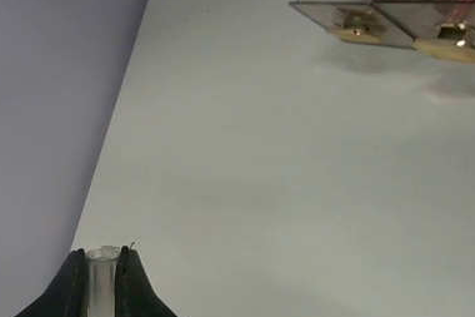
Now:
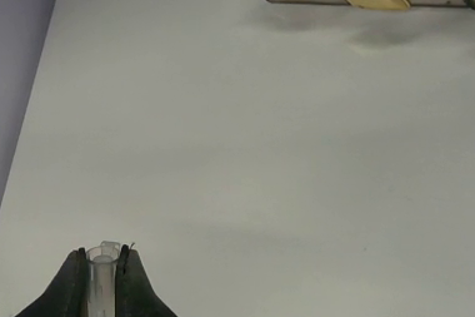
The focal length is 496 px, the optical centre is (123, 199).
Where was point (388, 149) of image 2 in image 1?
[457, 206]
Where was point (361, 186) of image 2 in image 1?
[427, 242]
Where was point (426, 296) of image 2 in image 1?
out of view
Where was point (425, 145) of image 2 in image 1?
out of view
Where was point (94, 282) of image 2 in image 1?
on the gripper
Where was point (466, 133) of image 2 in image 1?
out of view
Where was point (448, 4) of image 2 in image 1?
out of view
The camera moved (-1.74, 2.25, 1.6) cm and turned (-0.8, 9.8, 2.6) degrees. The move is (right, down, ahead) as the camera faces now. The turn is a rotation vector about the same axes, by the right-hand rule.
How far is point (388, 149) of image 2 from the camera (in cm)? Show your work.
Same point in image 1: (457, 206)
Lens distortion: too large to triangulate
Estimated depth ≈ 29.8 cm
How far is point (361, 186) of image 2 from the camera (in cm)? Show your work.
Same point in image 1: (427, 242)
Lens distortion: small
With the camera's turn undone = (427, 242) rotated by (0.8, -9.8, -2.6) degrees = (322, 221)
Disparity in x = 322 - 361 = -39 px
Pixels from centre = 322 - 123 = 199 px
Depth = (focal length × move right - pixels from centre × move ahead) / disparity = (496 × (-1.74) - 199 × 1.6) / (-39) = (-863.04 - 318.4) / (-39) = -1181.44 / (-39) = 30.3 cm
